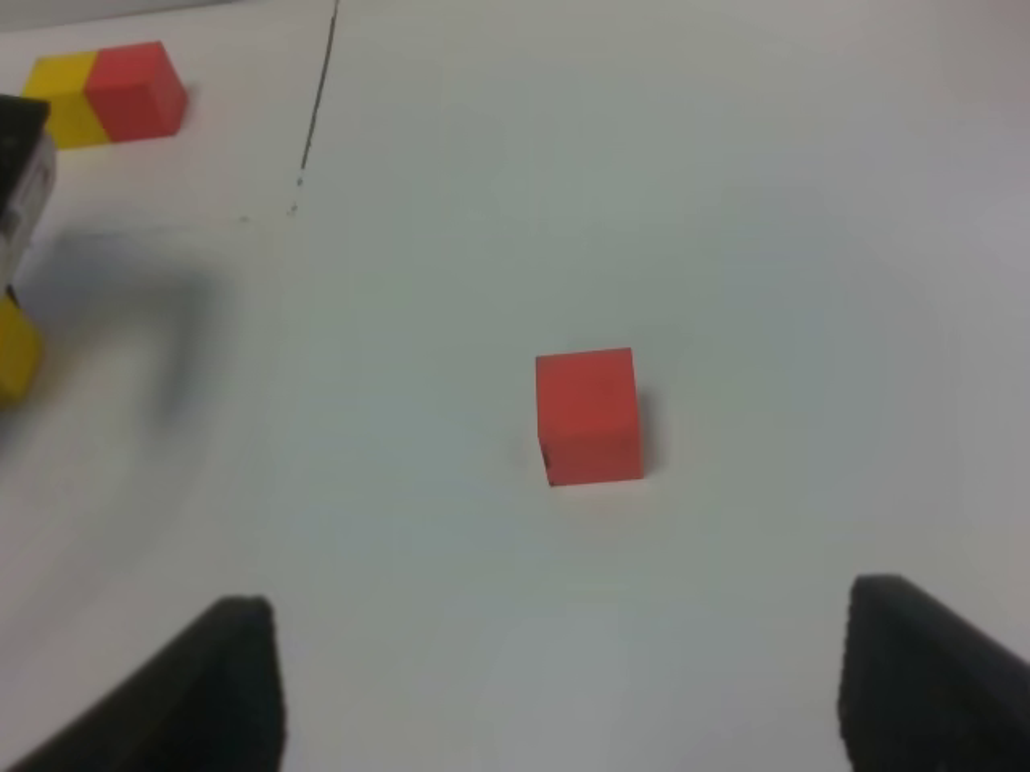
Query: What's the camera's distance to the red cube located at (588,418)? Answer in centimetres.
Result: About 37 cm.
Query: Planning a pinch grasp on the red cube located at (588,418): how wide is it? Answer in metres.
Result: Approximately 0.04 m.
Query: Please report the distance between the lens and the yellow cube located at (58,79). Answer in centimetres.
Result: 54 cm from the camera.
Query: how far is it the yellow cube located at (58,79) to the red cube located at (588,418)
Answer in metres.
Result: approx 0.37 m
